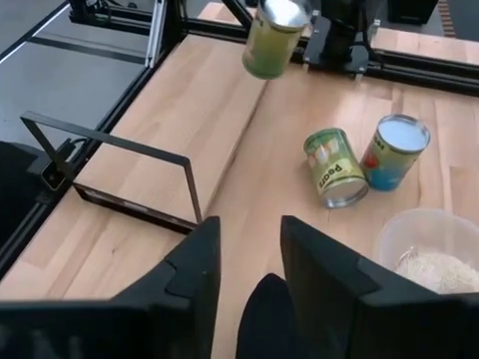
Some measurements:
Query: If the tomato-labelled can located at (400, 140) is towed to the right on screen, is it being pulled toward the green-labelled can located at (269, 53)?
Result: no
Query: If a laser pointer held at the tomato-labelled can located at (400, 140) put its dot on the green-labelled can located at (269, 53), in which direction across the image was it shining, right or left?
Result: left
